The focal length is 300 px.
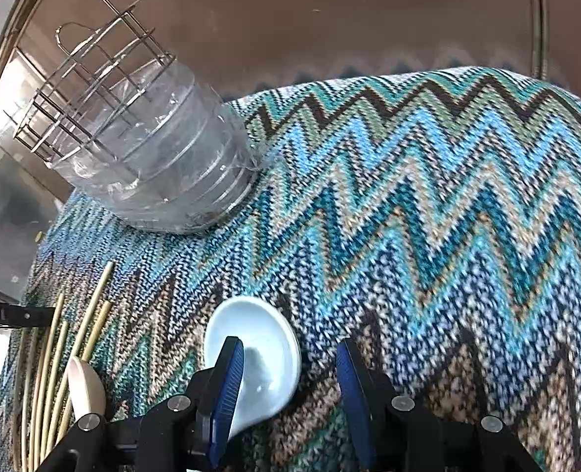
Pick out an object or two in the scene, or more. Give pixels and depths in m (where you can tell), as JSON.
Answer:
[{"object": "chopsticks", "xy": [49, 376], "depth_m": 0.201}, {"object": "clear plastic container", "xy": [163, 159]}, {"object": "pink spoon", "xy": [83, 390], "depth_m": 0.142}, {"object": "wire rack", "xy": [94, 93]}, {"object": "white spoon", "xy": [261, 356], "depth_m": 0.127}]

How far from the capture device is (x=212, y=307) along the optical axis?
0.166 meters

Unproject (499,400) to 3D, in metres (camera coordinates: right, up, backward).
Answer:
(0.082, -0.061, -0.085)

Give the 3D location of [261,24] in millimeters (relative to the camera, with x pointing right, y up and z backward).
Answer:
(-24, 180, -212)

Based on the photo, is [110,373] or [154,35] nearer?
[110,373]

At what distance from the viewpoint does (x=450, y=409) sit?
0.305 feet

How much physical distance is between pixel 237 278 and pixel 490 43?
0.820 feet

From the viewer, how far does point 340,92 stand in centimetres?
22.7

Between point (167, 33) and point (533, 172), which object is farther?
point (167, 33)

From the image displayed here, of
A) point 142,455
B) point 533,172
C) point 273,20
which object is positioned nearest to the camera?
point 142,455

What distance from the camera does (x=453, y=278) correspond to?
11.9 cm

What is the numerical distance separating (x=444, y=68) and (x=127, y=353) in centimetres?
32.0

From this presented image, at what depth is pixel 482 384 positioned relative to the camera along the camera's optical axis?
92 mm

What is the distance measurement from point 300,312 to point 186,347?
0.073m

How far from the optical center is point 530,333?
9.1 centimetres

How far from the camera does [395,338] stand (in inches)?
4.66

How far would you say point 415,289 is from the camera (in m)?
0.125

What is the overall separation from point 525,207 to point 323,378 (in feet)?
0.417
